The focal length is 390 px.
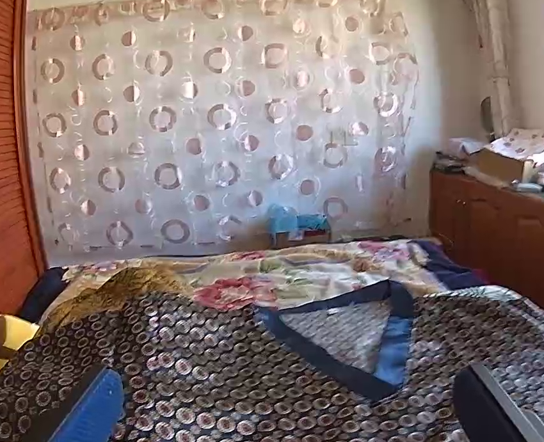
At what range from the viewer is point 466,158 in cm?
196.4

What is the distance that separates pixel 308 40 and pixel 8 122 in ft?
5.081

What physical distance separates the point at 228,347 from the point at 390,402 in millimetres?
186

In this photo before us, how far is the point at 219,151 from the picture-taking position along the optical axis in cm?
204.7

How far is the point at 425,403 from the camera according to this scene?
0.331 meters

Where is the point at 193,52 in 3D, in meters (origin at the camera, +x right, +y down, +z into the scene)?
(-0.408, -0.879, 1.902)

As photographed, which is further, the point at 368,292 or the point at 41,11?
the point at 41,11

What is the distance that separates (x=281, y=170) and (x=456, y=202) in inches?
38.37

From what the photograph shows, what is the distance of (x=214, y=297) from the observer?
118.1 centimetres

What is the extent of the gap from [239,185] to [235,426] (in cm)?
183.1

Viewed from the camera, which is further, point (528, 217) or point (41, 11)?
point (41, 11)

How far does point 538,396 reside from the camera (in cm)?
31.0

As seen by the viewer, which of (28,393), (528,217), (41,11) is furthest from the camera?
(41,11)

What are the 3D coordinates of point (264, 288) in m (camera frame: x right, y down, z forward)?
(-0.026, 0.210, 1.233)

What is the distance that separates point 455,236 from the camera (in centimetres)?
203.8

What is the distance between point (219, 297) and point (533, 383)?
0.959 meters

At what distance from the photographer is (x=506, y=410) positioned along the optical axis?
7.1 centimetres

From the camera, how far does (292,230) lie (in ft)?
6.713

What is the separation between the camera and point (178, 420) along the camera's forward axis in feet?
0.963

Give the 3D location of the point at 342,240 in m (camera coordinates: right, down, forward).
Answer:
(0.392, 0.104, 2.177)

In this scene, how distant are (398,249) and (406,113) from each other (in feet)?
3.274

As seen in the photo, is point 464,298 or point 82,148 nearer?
point 464,298

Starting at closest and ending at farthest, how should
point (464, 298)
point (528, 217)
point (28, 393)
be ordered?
point (28, 393) → point (464, 298) → point (528, 217)
